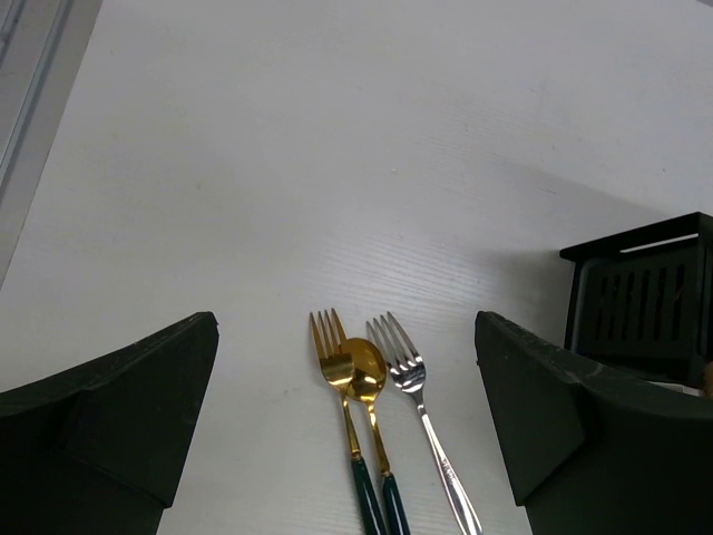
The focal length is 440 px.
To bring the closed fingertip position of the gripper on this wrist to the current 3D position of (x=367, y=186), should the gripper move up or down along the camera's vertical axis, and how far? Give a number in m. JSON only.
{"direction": "up", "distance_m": 0.087}

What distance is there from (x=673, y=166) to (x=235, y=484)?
0.495 meters

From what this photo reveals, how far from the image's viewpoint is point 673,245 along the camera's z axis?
0.954 feet

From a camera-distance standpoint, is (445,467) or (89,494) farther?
(445,467)

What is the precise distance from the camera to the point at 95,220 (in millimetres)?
303

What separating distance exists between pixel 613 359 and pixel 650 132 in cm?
26.0

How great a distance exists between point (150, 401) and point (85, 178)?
0.870ft

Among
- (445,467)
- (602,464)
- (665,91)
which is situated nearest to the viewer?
(602,464)

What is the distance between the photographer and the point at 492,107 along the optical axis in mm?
393

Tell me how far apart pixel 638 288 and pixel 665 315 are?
0.032m

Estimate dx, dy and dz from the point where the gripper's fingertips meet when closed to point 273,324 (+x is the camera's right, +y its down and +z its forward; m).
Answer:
(-0.058, 0.021, 0.172)

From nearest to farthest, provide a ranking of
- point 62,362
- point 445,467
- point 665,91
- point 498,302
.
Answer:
point 62,362
point 445,467
point 498,302
point 665,91

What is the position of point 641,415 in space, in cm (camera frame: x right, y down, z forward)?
(4.0, 2.0, 6.2)

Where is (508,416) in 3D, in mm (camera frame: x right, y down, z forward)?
(41, 39, 118)

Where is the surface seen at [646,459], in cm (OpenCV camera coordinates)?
(4.1, 2.6, 6.1)

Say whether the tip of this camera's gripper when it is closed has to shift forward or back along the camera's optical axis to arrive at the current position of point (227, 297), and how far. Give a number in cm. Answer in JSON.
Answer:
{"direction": "forward", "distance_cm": 16.7}

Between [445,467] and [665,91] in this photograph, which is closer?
[445,467]

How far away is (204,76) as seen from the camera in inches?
13.21

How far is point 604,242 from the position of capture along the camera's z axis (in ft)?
1.115

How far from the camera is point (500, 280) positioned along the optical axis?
37.0 cm

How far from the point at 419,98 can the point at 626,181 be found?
22.0 cm

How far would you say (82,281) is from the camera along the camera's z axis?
296mm

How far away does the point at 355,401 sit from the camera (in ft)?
1.073

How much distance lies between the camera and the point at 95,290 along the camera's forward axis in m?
0.297

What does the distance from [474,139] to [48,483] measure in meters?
0.380

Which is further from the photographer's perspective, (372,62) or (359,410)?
(372,62)

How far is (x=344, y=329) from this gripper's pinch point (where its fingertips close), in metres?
0.185
